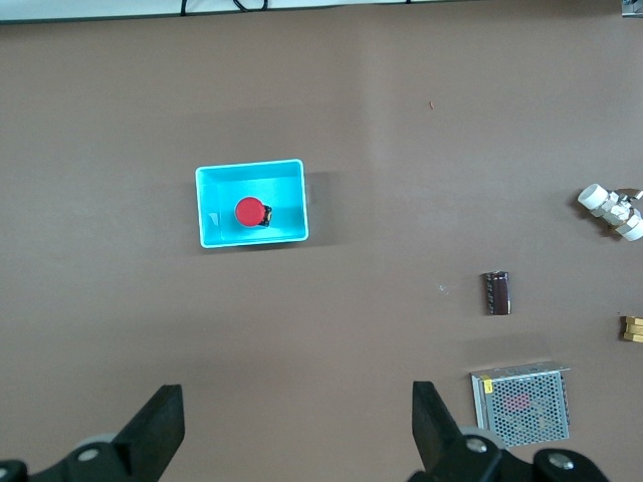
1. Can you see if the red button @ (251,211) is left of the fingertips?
yes
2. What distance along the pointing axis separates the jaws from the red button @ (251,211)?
0.350 m
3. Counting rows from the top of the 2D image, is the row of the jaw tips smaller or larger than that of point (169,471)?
smaller
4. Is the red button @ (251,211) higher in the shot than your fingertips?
yes
